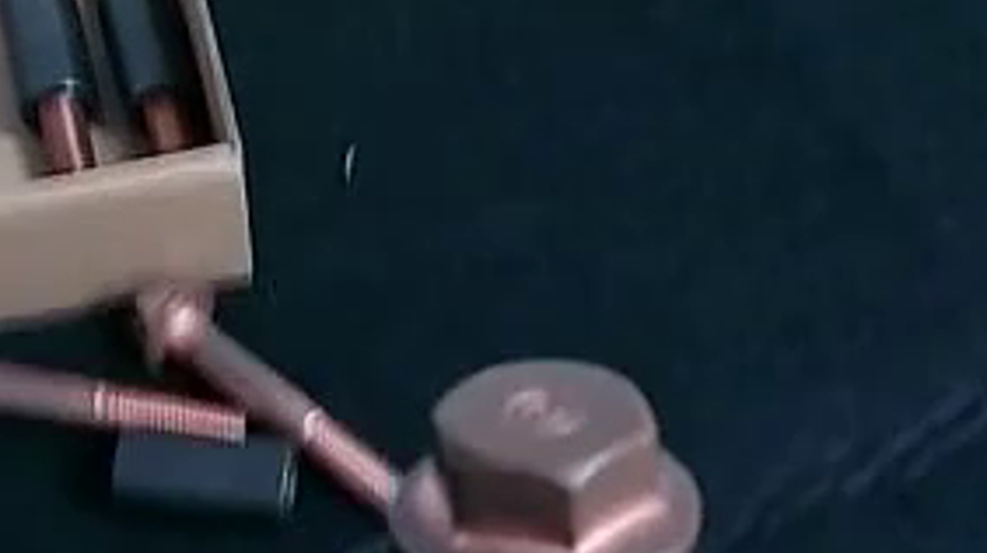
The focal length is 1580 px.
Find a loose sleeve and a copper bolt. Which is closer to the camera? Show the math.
Loose sleeve: pixel (204, 477), depth ≈ 30.8 cm
Copper bolt: pixel (551, 477), depth ≈ 11.1 cm
Compare the depths: 11.1 < 30.8
Closer to the camera: copper bolt
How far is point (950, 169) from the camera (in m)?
0.39
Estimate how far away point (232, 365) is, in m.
0.32
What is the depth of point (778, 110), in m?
0.40
